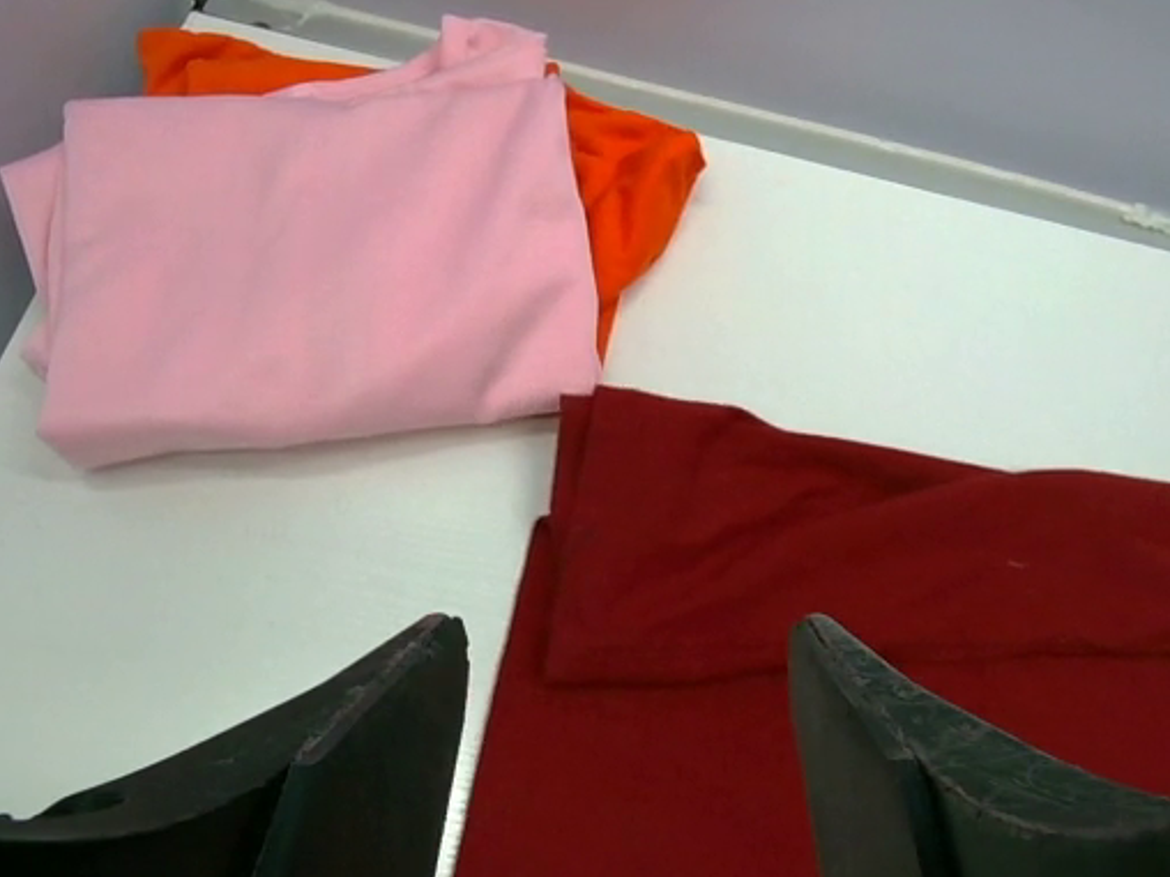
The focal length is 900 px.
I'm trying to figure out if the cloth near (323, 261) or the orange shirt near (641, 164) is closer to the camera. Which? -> The cloth is nearer.
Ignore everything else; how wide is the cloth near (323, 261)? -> The cloth near (323, 261): about 23 centimetres.
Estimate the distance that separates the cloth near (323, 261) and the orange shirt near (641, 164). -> Close to 18 centimetres.
